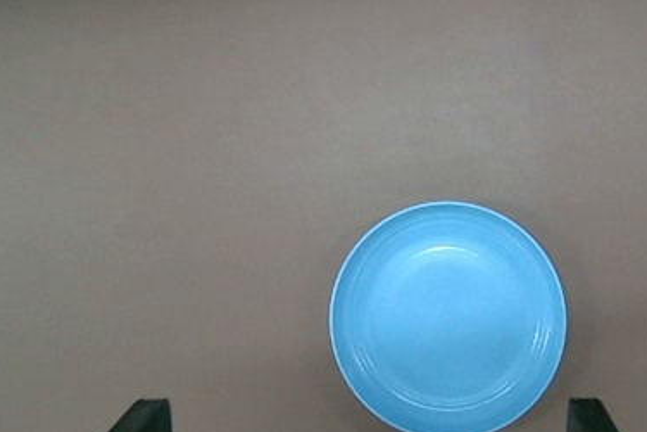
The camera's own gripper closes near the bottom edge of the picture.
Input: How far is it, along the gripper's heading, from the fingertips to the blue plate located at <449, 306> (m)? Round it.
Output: 0.41 metres.
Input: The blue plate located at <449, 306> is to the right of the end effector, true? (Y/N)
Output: Y.
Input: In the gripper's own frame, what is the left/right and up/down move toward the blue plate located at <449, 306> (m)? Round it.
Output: Right 0.04 metres; down 0.10 metres.
